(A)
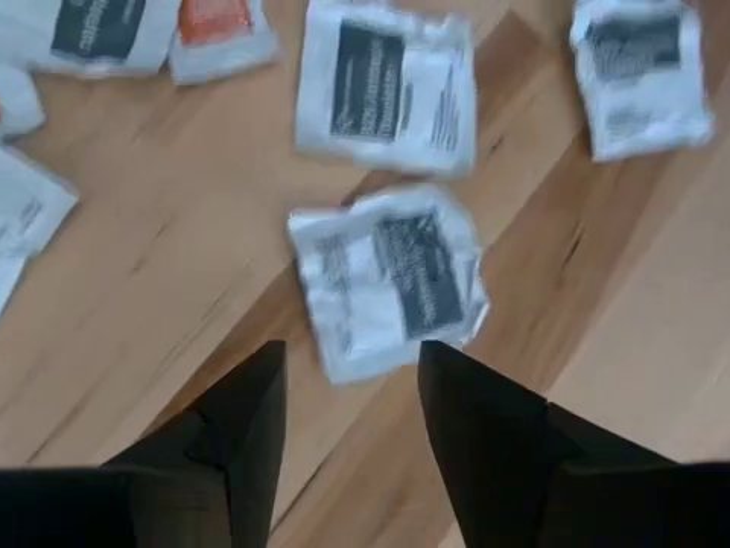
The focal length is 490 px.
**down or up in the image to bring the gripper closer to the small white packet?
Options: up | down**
up

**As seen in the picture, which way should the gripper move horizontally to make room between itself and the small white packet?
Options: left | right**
left

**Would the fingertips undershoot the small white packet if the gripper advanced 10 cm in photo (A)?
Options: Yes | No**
No

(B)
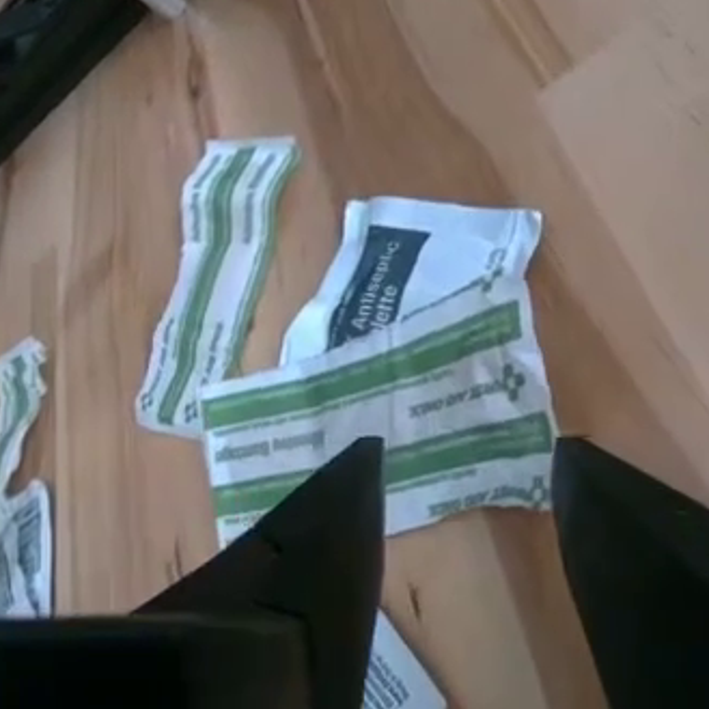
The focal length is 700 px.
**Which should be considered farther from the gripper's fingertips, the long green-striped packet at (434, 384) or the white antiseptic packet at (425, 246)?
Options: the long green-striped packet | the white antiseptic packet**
the white antiseptic packet

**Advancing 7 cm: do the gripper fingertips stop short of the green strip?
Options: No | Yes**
No

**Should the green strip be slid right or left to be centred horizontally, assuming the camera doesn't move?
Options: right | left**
left

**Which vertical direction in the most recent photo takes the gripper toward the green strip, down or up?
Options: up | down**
up

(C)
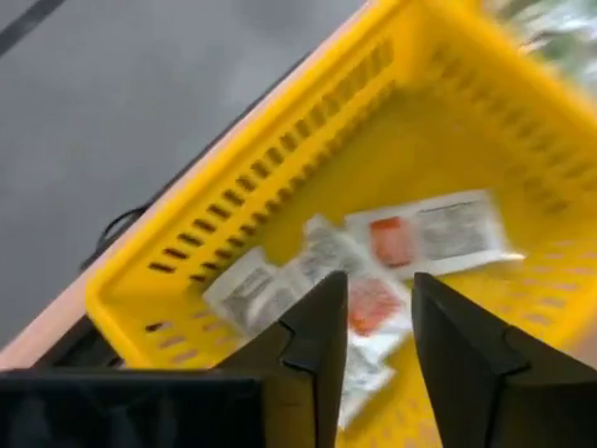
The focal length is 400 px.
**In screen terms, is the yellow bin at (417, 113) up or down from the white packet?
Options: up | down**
up

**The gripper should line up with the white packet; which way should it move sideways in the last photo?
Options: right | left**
right

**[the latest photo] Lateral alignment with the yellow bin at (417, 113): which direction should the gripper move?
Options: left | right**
right

